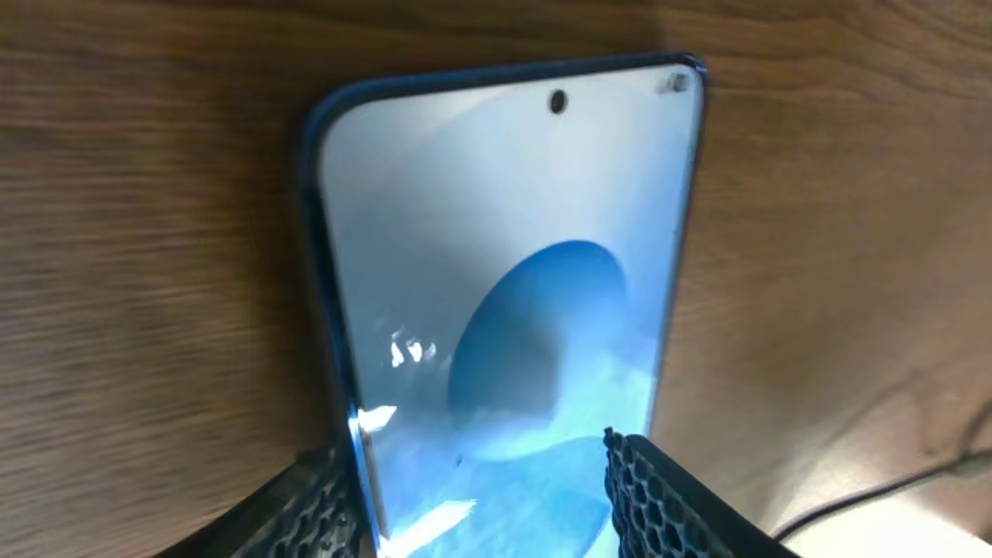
Let me know the depth of the phone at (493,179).
a) 14.0 centimetres
b) 4.6 centimetres
c) 8.1 centimetres
c)
wrist camera vertical offset from the tool axis to the phone
a) up 5.1 centimetres
b) down 5.1 centimetres
a)
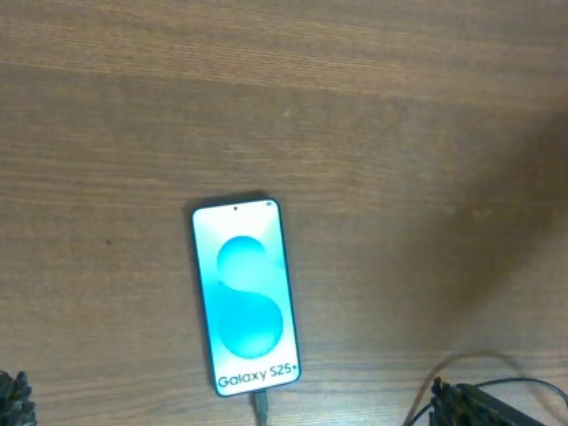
Let me know the depth of the phone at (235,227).
a) 24.8 centimetres
b) 36.3 centimetres
b)
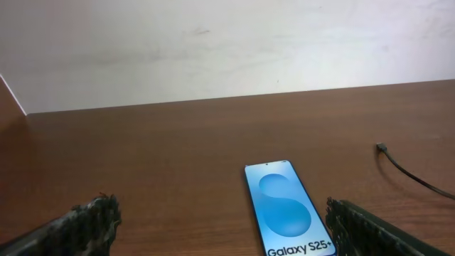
Let me know the depth of the phone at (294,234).
a) 67.8 centimetres
b) 25.8 centimetres
c) 41.8 centimetres
b)
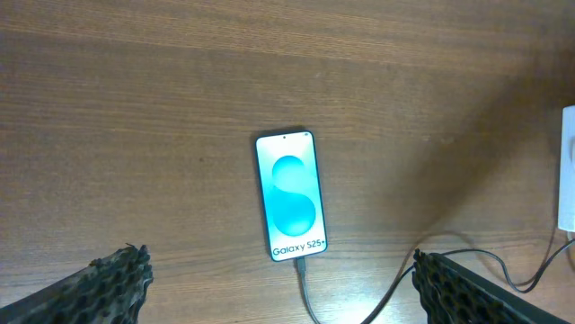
Let me know the depth of the phone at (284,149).
a) 17.8 centimetres
b) 36.3 centimetres
c) 8.8 centimetres
d) 73.8 centimetres
b)
